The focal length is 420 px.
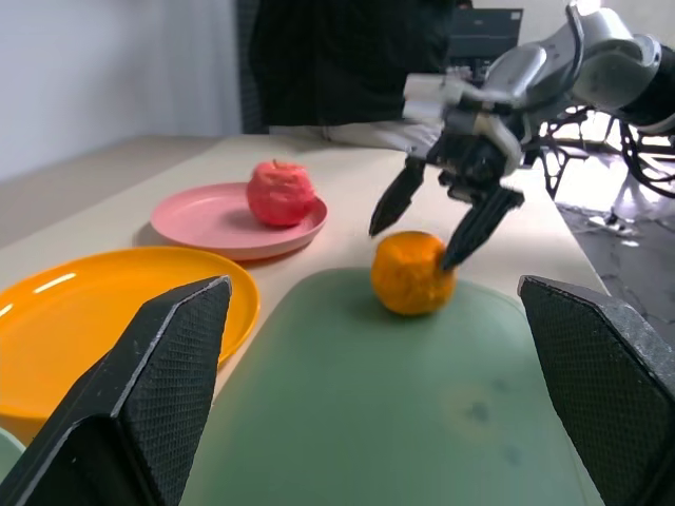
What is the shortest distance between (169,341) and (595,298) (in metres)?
0.076

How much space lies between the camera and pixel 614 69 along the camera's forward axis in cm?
31.9

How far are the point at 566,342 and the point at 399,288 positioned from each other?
0.745 ft

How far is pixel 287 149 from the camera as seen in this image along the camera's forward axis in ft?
2.681

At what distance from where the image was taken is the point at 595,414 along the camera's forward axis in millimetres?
73

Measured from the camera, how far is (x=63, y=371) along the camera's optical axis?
26.7 cm

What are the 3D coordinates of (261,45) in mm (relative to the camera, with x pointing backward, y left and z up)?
(-798, 147, 404)

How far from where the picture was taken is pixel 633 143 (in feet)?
1.458

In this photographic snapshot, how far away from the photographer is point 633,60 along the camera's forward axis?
0.313m

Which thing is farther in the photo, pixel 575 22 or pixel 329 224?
pixel 329 224

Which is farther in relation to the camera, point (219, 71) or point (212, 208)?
point (219, 71)

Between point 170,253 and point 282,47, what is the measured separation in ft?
1.874

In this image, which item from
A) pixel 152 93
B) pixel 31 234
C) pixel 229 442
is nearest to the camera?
pixel 229 442

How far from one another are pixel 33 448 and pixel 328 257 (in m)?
0.367

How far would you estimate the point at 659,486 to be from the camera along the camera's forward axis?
61 millimetres

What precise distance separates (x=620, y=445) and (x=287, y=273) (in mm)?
337

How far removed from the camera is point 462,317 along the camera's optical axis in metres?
0.329

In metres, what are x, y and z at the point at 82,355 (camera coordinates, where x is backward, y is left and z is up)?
(-0.281, 0.173, -0.069)

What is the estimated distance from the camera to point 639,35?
0.318 m

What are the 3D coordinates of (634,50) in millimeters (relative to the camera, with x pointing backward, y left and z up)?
(-309, -224, 155)

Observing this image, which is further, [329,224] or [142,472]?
[329,224]

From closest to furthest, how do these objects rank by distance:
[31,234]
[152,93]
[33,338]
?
[33,338], [31,234], [152,93]

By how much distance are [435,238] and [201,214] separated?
290 mm
